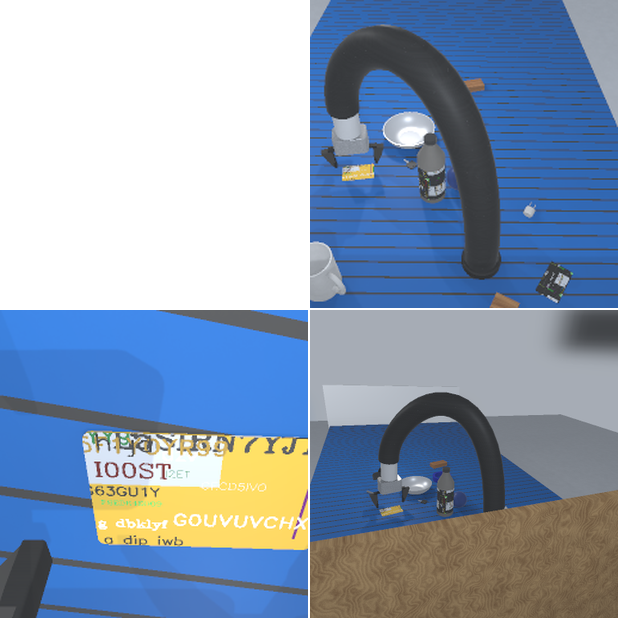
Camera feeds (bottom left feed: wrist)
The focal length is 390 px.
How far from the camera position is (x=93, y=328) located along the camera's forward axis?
4.22 inches

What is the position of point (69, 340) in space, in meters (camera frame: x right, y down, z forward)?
(-0.023, -0.033, 0.110)

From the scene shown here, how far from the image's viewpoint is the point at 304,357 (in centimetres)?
10.7

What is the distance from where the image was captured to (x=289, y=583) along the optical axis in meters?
0.17

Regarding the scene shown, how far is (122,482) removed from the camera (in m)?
0.14

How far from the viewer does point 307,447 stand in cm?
12.5

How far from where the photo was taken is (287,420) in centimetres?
12.0

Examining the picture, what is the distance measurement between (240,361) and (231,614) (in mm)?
131

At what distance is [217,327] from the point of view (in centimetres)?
10.4

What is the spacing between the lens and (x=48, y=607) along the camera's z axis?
0.634ft

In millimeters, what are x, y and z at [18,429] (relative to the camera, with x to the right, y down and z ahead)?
(-43, -11, 129)

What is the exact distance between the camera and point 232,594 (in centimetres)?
17.8

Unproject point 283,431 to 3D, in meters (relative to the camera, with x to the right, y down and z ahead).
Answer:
(0.041, -0.010, 0.122)
